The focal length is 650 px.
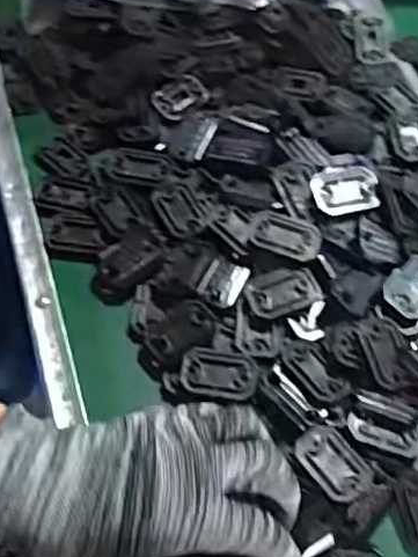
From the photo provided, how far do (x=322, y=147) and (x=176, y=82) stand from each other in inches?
4.50

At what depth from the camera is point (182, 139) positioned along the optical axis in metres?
0.46

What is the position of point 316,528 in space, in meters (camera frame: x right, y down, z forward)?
(0.054, 0.126, 0.306)

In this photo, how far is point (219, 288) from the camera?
0.39m

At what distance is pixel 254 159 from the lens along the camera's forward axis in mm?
431

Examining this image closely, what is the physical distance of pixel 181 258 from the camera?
403 mm

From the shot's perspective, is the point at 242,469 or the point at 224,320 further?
the point at 224,320

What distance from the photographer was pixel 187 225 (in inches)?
16.51

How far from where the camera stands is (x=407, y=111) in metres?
0.46

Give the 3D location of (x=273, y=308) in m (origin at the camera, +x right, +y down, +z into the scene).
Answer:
(0.039, 0.019, 0.377)

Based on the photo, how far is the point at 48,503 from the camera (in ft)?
0.91

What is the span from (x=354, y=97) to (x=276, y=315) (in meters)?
0.19

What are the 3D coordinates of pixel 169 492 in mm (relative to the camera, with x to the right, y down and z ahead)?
(-17, 94, 273)

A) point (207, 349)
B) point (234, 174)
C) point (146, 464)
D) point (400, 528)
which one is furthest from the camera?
point (234, 174)

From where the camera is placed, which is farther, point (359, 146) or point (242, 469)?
point (359, 146)

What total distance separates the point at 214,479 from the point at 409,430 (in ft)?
0.40

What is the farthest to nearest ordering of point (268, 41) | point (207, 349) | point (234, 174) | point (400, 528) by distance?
point (268, 41)
point (234, 174)
point (207, 349)
point (400, 528)

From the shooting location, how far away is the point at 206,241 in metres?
0.41

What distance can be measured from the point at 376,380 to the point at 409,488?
0.203 feet

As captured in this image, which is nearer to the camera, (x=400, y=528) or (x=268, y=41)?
(x=400, y=528)

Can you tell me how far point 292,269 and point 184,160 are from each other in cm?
11.5

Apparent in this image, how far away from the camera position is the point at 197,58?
48.8cm

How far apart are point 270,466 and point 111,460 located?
7.1 cm
